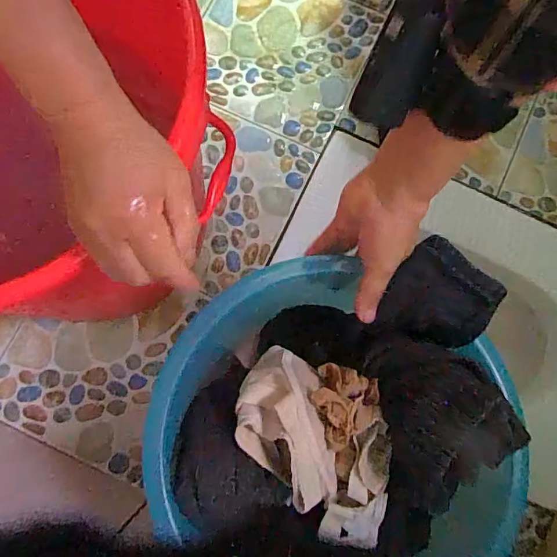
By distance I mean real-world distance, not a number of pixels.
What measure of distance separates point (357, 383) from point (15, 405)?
0.546m

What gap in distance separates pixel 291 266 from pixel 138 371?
38.6 cm

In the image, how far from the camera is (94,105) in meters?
0.272

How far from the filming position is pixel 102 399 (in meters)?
0.691

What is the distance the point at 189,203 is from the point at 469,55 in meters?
0.192

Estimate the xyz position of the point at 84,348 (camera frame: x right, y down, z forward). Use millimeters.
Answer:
(-300, 109, 705)

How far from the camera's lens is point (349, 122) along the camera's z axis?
31.30 inches

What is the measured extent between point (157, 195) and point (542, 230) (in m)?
0.724

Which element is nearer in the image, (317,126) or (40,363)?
(40,363)

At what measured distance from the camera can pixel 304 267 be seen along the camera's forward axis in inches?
16.79

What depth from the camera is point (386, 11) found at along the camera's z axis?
844 millimetres

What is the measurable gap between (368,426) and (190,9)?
381 mm

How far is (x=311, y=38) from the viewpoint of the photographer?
2.699ft

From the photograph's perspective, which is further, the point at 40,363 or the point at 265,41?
the point at 265,41

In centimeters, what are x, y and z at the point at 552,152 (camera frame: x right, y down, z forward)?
(47.9, -22.1, 79.8)

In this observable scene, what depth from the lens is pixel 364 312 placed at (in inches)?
16.11

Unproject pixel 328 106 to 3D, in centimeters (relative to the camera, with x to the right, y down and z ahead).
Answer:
(8.8, -30.3, 80.5)

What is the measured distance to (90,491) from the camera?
656 millimetres

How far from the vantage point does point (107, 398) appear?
692mm

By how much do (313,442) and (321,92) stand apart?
24.86 inches

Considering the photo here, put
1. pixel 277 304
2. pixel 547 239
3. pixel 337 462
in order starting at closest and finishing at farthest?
pixel 337 462, pixel 277 304, pixel 547 239

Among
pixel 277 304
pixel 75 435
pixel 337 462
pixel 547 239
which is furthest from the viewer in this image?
pixel 547 239

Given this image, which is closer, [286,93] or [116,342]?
[116,342]
